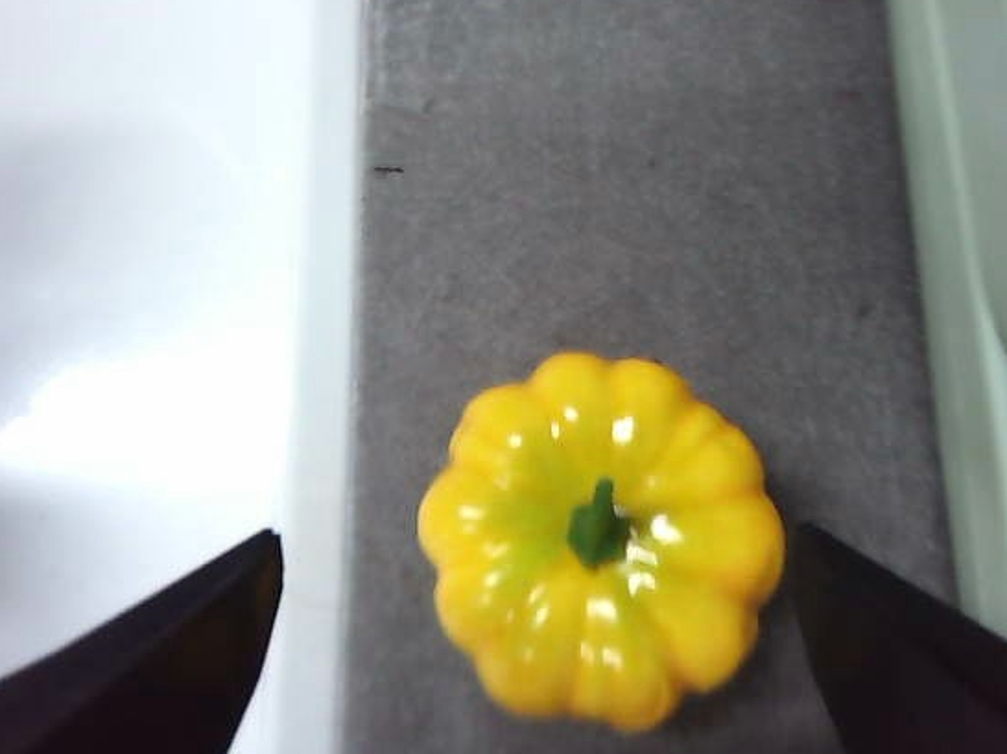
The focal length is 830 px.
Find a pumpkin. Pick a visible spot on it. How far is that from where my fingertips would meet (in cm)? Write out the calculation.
Where the fingertips would meet: at (543, 554), depth ~ 12.3 cm
Pumpkin: at (600, 533), depth ~ 16.5 cm
Ahead = object depth - fingertip depth = 16.5 - 12.3 = 4.2 cm
Right of the fingertips ~ 1.2 cm
Down from the fingertips ~ 0.6 cm
Distance = sqrt(ahead**2 + right**2 + down**2) = sqrt(4.2**2 + 1.2**2 + 0.6**2) = 4.4 cm
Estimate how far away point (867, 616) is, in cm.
9.6
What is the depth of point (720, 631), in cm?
16.8
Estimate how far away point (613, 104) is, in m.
0.25
